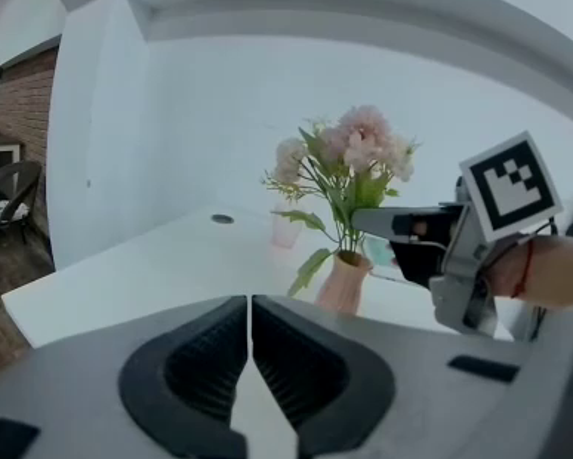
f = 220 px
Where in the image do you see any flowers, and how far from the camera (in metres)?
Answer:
(348, 145), 0.22 meters
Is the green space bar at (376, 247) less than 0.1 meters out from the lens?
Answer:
I can't see the green space bar here.
